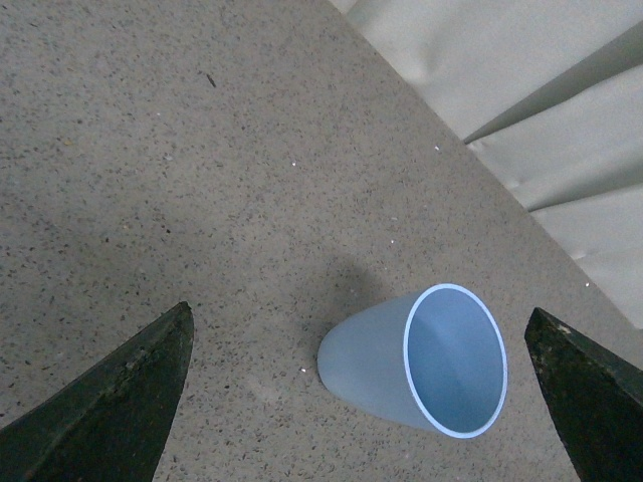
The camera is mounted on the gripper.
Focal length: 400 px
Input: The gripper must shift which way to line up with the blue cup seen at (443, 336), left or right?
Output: Right
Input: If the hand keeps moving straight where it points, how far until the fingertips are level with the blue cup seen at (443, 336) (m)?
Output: 0.117 m
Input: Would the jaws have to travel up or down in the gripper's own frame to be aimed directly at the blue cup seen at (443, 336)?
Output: Down
